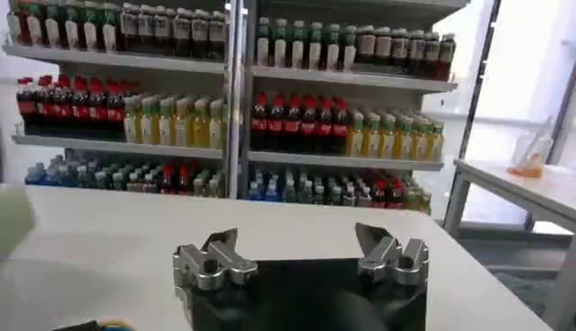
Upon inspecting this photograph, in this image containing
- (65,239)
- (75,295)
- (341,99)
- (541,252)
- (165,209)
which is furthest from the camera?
(541,252)

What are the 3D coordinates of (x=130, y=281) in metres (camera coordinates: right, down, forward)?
(-0.193, 0.132, 0.356)

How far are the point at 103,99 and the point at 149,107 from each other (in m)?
0.194

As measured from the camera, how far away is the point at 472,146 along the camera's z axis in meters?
2.014

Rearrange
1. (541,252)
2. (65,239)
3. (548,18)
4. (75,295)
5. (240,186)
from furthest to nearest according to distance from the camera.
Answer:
(541,252), (548,18), (240,186), (65,239), (75,295)

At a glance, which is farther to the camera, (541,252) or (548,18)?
(541,252)

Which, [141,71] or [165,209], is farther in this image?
[141,71]

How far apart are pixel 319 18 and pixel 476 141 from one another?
1.359 m

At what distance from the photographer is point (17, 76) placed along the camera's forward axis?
1.782m

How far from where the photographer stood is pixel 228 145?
1.200m

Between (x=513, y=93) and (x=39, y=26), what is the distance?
2566mm

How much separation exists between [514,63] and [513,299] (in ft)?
6.690

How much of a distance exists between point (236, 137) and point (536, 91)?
6.573 ft

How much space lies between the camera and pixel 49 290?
33.0cm

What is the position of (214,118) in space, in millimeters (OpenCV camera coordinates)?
(-331, -228, 1283)

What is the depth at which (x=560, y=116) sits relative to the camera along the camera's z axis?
6.413 feet

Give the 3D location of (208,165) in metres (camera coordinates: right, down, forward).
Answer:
(-0.425, -0.032, 1.522)

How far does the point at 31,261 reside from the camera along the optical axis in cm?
37.6

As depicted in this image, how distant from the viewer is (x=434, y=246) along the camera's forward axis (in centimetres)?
50.5

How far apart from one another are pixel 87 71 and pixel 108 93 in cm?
39.6

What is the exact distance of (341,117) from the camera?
1.310 m

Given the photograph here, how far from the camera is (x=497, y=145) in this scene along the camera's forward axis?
2.022 metres

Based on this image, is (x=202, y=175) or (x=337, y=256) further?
(x=202, y=175)
